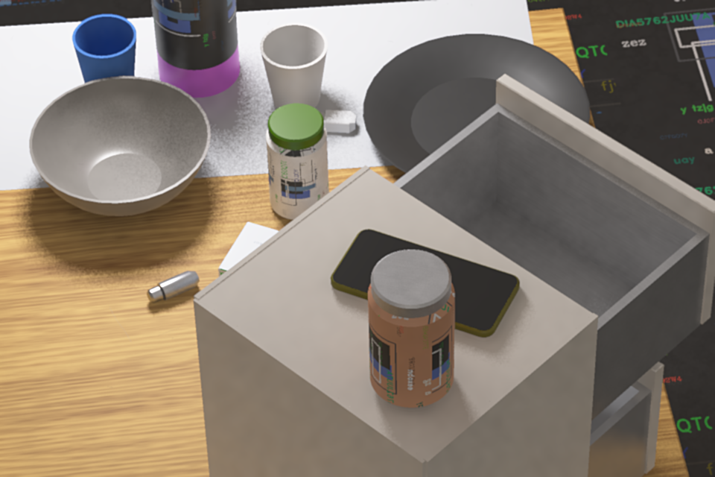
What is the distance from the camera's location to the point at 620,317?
2330 millimetres

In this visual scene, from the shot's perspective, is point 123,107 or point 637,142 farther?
point 637,142

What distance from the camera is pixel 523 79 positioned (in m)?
2.92

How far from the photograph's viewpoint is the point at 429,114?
113.73 inches

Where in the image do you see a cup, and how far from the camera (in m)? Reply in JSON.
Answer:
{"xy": [105, 47], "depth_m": 2.906}

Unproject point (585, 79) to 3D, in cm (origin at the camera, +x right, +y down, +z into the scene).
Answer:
(32.1, -22.4, 384.9)

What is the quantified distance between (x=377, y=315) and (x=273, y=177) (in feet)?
2.08

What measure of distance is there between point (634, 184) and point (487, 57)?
1.790 ft

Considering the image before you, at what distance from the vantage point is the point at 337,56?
9.712 ft

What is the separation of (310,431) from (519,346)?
0.19 meters

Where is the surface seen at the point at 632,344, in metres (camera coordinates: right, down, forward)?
(0.239, 0.092, 2.378)

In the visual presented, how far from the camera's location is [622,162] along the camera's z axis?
241.7 centimetres

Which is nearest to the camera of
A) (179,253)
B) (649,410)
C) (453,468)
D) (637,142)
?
(453,468)

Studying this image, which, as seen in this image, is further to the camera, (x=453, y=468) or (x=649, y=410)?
(x=649, y=410)

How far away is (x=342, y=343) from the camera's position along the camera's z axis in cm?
225.6

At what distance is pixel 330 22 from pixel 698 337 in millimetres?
782

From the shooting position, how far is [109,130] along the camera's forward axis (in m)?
2.86

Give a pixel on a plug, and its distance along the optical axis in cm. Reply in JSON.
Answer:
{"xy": [339, 121], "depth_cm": 286.8}

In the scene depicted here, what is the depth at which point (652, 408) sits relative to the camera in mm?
2478
